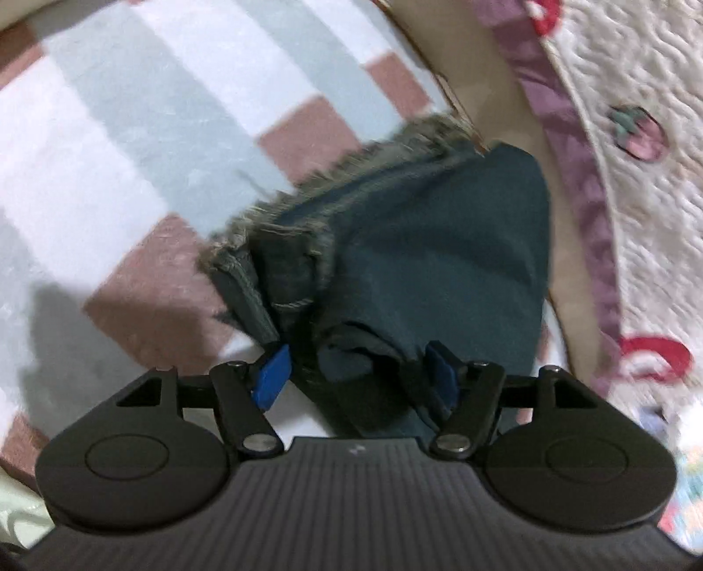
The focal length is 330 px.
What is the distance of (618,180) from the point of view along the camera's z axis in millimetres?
279

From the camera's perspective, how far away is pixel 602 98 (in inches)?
9.13

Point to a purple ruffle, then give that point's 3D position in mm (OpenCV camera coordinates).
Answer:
(580, 185), at (266, -104, 314)

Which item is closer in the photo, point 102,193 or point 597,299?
point 102,193

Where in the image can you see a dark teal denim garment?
(422, 246)

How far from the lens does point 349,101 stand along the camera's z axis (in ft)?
0.74

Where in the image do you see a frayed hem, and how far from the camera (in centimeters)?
(343,167), 20.5 centimeters

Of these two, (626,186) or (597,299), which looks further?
(597,299)

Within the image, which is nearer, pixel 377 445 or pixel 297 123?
pixel 377 445

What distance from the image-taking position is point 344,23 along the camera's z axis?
0.764 feet

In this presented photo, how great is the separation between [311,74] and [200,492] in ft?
0.79

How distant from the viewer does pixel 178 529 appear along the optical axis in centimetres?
3.6

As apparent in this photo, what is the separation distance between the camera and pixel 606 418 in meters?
0.06

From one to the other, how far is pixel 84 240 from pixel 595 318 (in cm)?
61.9

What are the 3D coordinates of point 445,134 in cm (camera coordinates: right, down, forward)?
(7.8, -11.9, 25.9)

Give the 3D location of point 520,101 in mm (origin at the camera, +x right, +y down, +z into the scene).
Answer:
(182, -189, 295)

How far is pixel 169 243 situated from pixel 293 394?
0.10m

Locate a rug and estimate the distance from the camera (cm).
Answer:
(132, 132), 12.7 cm

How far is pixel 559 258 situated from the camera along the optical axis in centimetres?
41.1

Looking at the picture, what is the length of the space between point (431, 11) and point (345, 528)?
1.324 feet

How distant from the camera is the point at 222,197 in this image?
0.522ft
